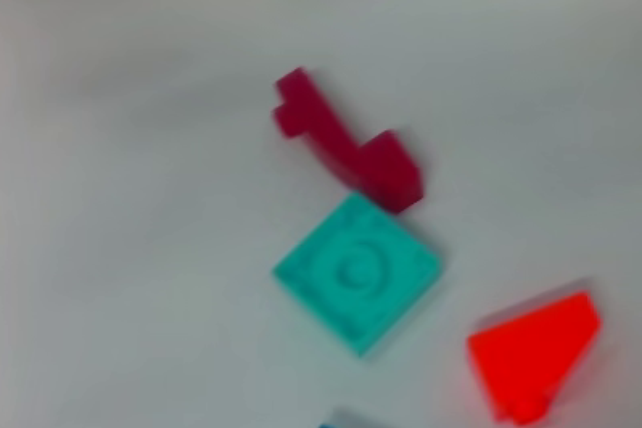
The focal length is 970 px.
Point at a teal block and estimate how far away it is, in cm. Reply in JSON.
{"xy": [361, 269], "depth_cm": 25.0}
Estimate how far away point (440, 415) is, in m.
0.24
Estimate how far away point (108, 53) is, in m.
0.29
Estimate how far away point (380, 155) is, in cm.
25.9
